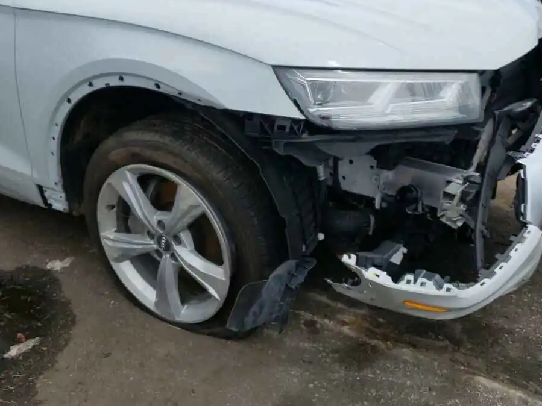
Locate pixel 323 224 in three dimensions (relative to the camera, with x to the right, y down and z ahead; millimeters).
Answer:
(177, 74, 2389)

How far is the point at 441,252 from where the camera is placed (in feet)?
10.3

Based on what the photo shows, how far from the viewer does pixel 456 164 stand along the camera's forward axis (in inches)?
94.1

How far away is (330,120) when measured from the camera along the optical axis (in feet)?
6.51

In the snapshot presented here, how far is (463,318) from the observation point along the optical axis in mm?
2749

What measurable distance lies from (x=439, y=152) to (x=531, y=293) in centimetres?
91

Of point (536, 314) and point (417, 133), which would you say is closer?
point (417, 133)

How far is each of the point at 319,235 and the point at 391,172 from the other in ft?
1.15

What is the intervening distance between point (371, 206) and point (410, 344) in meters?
0.59

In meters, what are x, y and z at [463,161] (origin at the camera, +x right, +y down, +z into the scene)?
(0.65, -0.14, 2.38)

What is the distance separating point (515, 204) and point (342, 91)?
2.01 ft

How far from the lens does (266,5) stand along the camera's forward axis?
2.09 metres

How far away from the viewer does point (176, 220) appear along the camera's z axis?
2.42 meters

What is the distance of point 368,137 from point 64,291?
1.56 m

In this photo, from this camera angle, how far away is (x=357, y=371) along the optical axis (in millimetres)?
2473

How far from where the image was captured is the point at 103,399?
235 cm

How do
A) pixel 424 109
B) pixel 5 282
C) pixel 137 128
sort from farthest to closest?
pixel 5 282 > pixel 137 128 > pixel 424 109

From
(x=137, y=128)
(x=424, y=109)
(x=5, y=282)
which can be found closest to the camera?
(x=424, y=109)

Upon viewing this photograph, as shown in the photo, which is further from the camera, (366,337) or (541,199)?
(366,337)

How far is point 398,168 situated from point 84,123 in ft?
3.75

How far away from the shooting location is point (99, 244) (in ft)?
8.97

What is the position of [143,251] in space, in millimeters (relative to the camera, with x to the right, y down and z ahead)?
(-475, 180, 2606)
